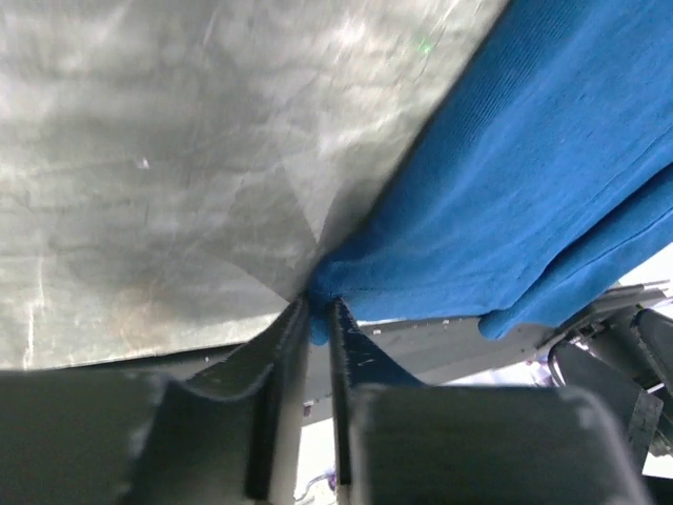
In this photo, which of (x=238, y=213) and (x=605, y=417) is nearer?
(x=605, y=417)

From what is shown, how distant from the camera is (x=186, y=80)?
71 mm

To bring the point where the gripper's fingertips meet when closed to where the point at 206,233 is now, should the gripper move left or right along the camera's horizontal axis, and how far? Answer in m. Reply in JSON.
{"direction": "left", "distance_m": 0.026}

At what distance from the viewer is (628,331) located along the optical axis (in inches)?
15.53

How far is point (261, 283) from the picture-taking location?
0.13 meters

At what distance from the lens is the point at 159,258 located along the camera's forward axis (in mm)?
103

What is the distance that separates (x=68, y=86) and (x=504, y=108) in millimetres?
91

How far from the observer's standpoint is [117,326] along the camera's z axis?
4.67 inches

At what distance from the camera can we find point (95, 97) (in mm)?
67

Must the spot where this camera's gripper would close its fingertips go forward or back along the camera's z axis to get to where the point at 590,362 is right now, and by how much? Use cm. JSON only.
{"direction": "forward", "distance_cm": 13.8}

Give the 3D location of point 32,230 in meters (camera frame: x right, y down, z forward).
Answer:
(-0.061, -0.005, 0.082)

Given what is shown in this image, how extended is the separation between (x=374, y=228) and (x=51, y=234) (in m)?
0.08

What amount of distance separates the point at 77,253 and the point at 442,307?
0.15 m

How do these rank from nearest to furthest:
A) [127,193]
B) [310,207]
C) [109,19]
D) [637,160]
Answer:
[109,19] → [127,193] → [310,207] → [637,160]

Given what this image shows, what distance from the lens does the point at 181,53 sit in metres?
0.07

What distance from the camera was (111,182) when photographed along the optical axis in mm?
81

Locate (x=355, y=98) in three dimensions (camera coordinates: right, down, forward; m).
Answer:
(0.005, -0.034, 0.089)

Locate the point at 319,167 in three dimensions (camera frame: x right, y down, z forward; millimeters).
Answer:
(-4, -21, 101)

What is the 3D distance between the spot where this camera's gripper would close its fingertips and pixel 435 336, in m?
0.12

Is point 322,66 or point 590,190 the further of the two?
point 590,190

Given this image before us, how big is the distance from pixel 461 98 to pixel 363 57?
3.0 cm

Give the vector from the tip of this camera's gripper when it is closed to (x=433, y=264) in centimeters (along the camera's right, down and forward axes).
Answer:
(4.3, -1.4, 0.4)

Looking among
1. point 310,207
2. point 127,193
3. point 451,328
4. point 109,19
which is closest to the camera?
point 109,19

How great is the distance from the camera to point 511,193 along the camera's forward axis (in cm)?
13.9

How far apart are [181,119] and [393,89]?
4.6 cm

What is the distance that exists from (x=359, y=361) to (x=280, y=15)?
67 mm
